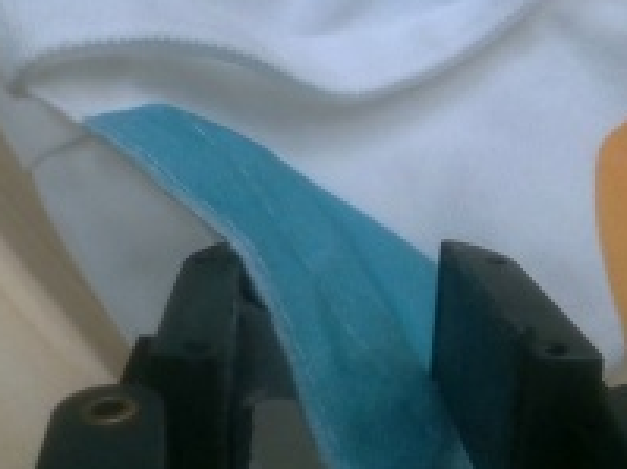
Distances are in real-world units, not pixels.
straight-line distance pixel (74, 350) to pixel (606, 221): 0.12 metres.
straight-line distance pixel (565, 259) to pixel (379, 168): 0.05 metres.
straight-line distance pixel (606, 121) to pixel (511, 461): 0.12 metres.
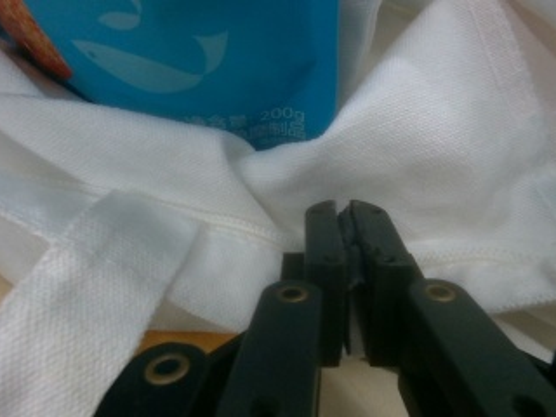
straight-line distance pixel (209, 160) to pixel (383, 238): 0.05 metres.
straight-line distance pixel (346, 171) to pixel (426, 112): 0.03 metres.
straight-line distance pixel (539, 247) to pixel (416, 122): 0.05 metres.
